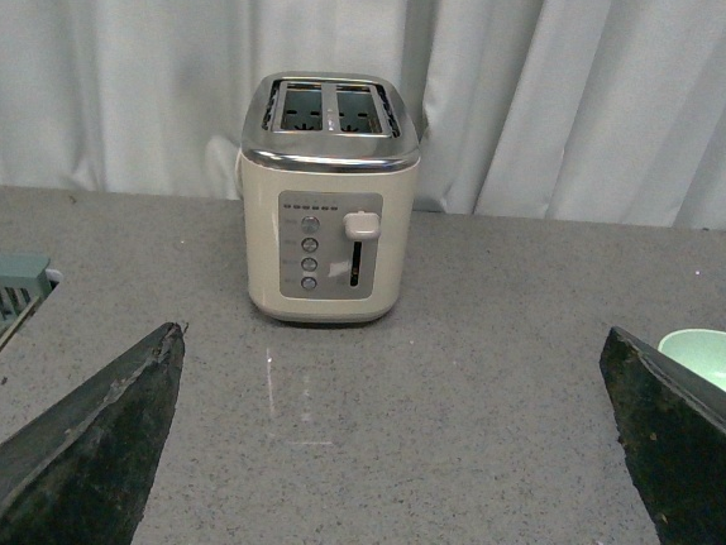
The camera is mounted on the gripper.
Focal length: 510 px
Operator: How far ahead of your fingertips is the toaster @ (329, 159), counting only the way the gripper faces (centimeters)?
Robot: 29.2 cm
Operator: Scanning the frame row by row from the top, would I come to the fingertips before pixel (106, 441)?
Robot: yes
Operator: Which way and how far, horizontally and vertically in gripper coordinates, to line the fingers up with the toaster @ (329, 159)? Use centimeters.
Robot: 1.8 cm to the left and 6.8 cm down
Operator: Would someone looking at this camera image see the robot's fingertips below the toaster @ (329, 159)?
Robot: yes
